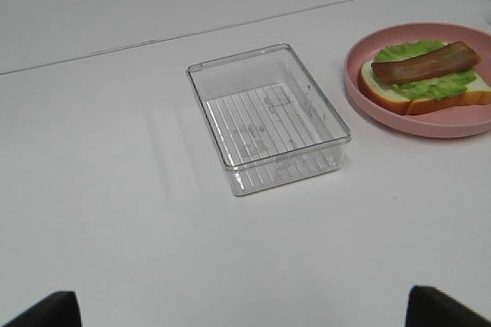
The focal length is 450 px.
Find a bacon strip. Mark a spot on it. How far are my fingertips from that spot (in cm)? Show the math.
Where the fingertips would meet: pixel (241, 320), depth ≈ 12.1 cm
Bacon strip: pixel (456, 57), depth ≈ 54.5 cm
Forward = object depth - fingertip depth = 54.5 - 12.1 = 42.4 cm
Right of the fingertips ≈ 25.4 cm
Down from the fingertips ≈ -20.2 cm
Total distance = √(forward² + right² + down²) = √(42.4² + 25.4² + (-20.2)²) = 53.4 cm
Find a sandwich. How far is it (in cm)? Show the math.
Pixel: (425, 75)
Edge pixels: (359, 86), (473, 69)
Size in the image = √((473 - 359)² + (86 - 69)²) = 115 px
Physical size ≈ 13.3 cm
Depth = focal length · physical size / size in the image = 450 · 13.3 / 115 = 52.0 cm
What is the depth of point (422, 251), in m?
0.416
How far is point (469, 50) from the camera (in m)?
0.550
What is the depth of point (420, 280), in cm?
39.7
